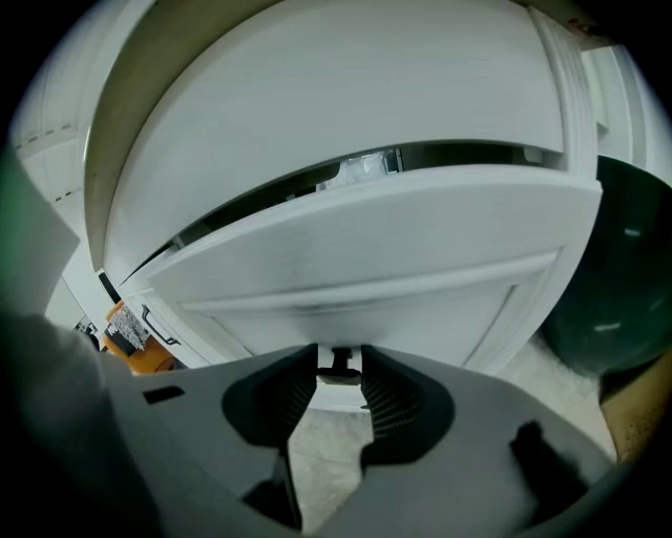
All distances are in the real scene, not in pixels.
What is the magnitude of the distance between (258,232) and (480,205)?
0.325ft

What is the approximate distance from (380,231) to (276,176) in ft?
0.174

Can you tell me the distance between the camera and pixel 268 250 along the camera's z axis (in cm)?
7.6

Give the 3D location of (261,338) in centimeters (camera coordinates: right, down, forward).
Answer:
(-6.3, 5.8, 11.7)

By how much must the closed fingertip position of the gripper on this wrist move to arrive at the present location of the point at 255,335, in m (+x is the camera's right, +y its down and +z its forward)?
(-0.061, 0.002, 0.010)

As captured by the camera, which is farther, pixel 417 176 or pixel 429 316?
pixel 429 316

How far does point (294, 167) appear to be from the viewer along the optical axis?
55 millimetres

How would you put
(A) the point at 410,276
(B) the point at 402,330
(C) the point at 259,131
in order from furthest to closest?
(B) the point at 402,330 → (A) the point at 410,276 → (C) the point at 259,131

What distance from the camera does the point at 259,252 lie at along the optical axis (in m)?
0.077

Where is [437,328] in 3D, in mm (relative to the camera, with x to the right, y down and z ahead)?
(67, 40, 94)

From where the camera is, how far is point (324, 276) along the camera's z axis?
3.22 inches

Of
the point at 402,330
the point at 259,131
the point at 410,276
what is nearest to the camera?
the point at 259,131

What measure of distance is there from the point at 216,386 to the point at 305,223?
7.7 centimetres

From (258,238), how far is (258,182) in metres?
0.026

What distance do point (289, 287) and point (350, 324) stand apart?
0.044 meters

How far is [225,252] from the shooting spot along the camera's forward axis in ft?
0.262

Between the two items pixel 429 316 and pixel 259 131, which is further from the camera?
pixel 429 316

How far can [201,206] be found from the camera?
0.068 metres

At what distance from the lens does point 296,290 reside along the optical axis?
0.291ft

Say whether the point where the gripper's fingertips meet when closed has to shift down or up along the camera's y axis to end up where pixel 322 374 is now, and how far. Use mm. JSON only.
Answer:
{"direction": "down", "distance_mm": 23}

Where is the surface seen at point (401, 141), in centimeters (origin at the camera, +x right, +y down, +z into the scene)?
(2.2, -4.5, 4.5)

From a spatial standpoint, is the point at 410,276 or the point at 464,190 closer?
the point at 464,190

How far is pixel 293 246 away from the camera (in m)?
0.076

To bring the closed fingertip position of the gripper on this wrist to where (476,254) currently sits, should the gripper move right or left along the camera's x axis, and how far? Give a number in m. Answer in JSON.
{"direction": "right", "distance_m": 0.072}

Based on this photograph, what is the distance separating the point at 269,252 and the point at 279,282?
0.019 metres

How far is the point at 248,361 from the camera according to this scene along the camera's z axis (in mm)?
66

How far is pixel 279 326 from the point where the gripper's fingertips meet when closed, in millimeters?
37
